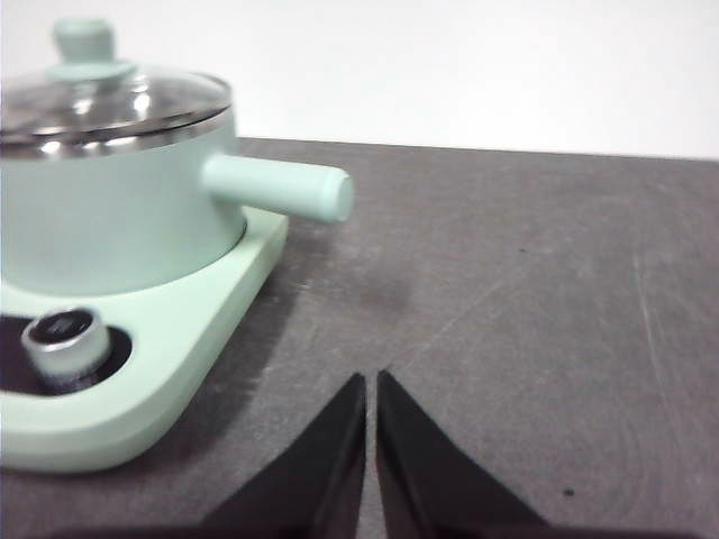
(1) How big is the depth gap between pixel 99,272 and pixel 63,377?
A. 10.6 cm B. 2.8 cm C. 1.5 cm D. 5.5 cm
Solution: D
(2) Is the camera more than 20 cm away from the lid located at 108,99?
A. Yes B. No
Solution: A
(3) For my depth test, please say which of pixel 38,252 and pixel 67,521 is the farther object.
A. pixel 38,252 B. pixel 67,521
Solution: A
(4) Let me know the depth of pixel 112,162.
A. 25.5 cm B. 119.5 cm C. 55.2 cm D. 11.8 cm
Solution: A
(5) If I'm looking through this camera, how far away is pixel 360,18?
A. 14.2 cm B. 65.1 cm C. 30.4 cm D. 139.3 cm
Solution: B
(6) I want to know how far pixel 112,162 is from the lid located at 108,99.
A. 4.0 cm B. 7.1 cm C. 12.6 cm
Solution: A
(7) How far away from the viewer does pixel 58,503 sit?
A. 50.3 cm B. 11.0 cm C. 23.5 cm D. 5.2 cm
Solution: C
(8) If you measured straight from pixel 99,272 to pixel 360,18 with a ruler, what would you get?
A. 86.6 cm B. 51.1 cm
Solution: B
